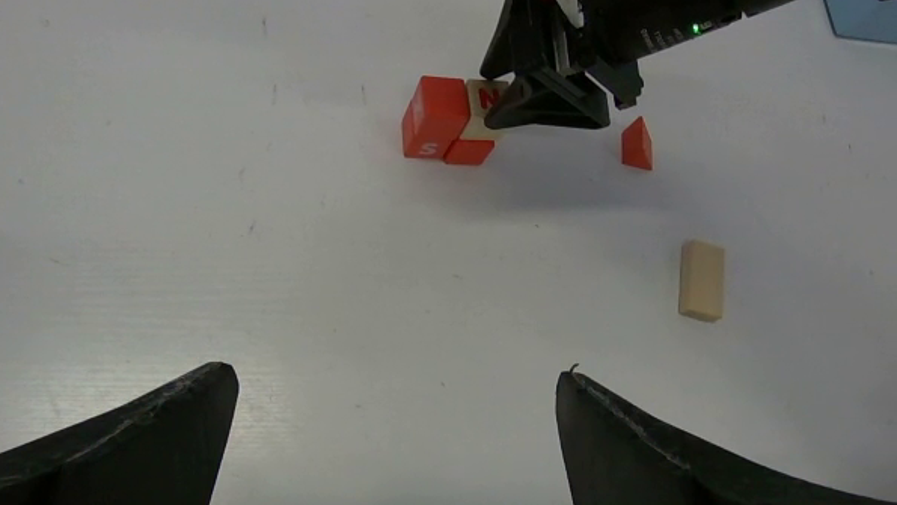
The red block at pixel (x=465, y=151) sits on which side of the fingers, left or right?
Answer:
right
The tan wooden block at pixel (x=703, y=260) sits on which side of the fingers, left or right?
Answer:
right
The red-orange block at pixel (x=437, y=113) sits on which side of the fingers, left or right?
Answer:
right
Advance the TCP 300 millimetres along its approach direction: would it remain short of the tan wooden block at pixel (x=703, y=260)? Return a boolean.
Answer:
false
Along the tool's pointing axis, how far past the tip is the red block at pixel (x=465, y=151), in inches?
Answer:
10.9 inches
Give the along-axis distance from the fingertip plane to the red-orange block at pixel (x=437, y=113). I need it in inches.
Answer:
10.1 inches
